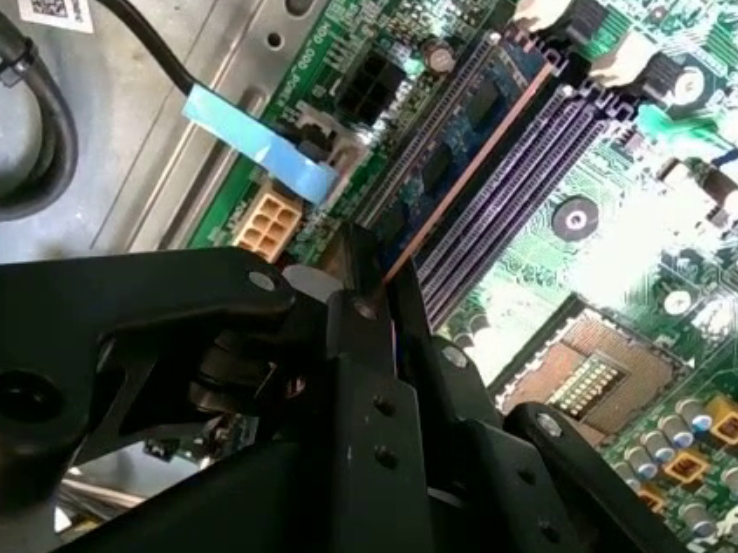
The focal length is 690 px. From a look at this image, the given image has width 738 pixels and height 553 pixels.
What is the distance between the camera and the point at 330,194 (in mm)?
163

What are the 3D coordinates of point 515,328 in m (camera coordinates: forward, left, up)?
(0.193, -0.040, -0.015)

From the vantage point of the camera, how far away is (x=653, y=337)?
197 millimetres

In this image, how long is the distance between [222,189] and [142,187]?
28mm

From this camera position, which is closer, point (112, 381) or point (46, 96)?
point (112, 381)

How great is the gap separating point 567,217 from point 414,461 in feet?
0.361

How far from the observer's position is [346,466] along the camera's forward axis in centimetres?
7.7

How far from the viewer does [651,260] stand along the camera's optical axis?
0.607ft

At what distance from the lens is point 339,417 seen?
3.36 inches

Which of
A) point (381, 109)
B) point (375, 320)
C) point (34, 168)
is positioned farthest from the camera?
point (34, 168)

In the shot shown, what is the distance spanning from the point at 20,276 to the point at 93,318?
0.011m

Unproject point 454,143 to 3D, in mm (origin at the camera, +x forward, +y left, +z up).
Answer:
(162, -20, 31)

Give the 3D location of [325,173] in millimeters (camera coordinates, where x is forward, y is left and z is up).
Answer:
(145, 9, 22)

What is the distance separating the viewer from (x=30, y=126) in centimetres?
17.2

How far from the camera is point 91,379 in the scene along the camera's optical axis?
0.073 meters

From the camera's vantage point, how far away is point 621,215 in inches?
7.01

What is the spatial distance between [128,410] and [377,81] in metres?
0.084

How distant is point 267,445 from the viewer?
86 mm

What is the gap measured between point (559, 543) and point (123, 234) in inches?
5.72

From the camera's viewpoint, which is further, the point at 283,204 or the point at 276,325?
the point at 283,204

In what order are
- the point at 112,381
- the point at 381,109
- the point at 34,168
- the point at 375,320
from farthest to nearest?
the point at 34,168 → the point at 381,109 → the point at 375,320 → the point at 112,381

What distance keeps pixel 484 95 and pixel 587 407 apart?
0.102m

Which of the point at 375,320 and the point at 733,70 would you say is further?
the point at 733,70
